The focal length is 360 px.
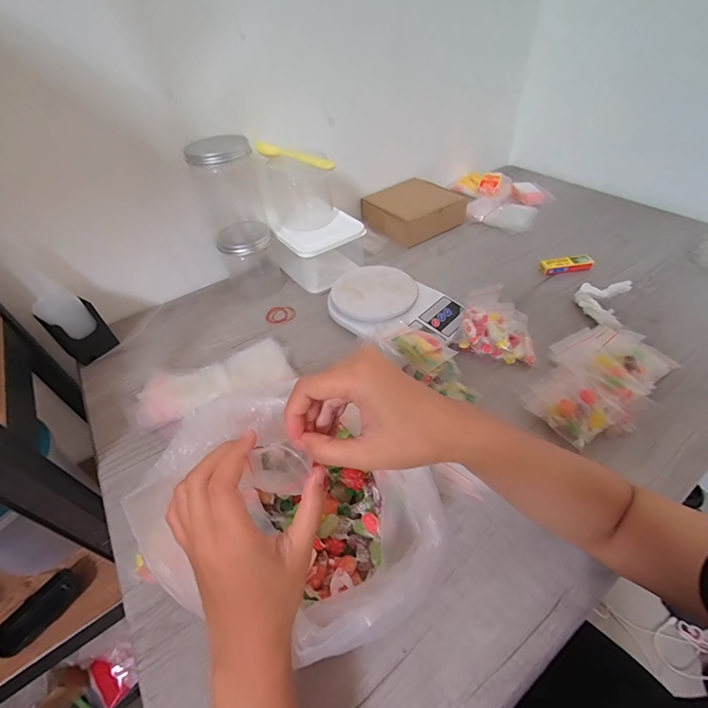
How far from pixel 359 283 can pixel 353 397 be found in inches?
15.58

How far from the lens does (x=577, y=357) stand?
42.2 centimetres

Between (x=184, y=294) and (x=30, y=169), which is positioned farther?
(x=184, y=294)

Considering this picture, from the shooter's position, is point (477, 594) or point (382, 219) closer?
point (477, 594)

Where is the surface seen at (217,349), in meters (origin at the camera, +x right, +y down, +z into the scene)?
(-0.209, -0.007, 0.553)

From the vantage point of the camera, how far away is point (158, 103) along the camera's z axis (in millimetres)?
506

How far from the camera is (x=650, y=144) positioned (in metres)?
0.535

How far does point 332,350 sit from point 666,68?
0.472m

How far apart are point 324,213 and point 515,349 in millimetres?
392

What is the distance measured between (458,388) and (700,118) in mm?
436

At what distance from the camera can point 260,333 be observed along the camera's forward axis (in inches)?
22.56

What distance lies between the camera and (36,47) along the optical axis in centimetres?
43.9

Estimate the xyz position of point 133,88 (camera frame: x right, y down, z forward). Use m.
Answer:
(-0.299, -0.362, 0.492)

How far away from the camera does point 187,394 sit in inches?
18.41

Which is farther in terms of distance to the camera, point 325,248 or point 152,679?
point 325,248

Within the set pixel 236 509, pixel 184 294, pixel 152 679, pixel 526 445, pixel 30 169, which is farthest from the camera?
pixel 184 294

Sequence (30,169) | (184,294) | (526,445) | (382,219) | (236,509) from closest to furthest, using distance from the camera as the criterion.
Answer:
(236,509) → (526,445) → (30,169) → (184,294) → (382,219)

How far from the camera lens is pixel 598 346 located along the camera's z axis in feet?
1.393

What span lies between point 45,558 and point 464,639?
0.675 meters

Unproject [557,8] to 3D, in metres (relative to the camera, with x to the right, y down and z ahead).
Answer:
(0.208, -0.353, 0.370)

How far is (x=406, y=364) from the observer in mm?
418

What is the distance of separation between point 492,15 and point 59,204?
64.2cm

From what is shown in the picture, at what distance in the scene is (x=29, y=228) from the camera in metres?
0.510
